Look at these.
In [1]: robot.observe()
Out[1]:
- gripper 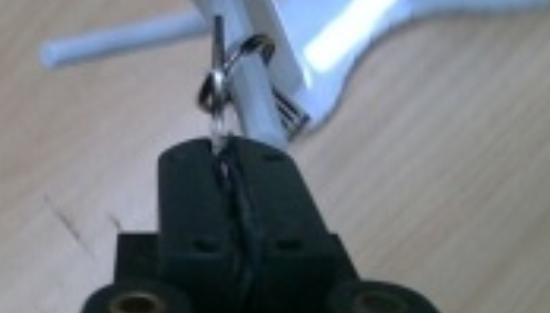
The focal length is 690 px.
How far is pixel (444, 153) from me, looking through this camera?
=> 329 millimeters
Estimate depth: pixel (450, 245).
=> 327 millimeters
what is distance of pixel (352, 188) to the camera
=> 332 millimeters
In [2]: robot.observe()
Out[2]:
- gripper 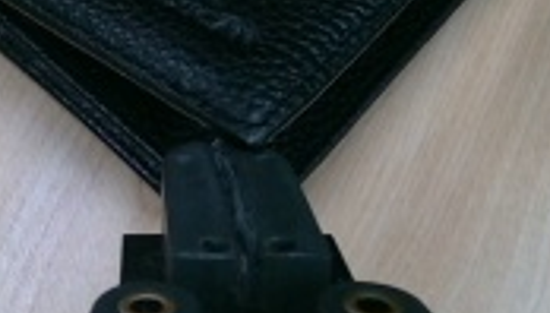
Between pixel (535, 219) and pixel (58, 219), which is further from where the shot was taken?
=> Pixel (535, 219)
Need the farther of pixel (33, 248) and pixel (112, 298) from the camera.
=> Pixel (33, 248)
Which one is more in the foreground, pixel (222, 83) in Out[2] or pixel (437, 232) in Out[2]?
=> Pixel (222, 83) in Out[2]
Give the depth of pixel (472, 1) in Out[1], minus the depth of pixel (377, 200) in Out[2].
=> 171 millimeters
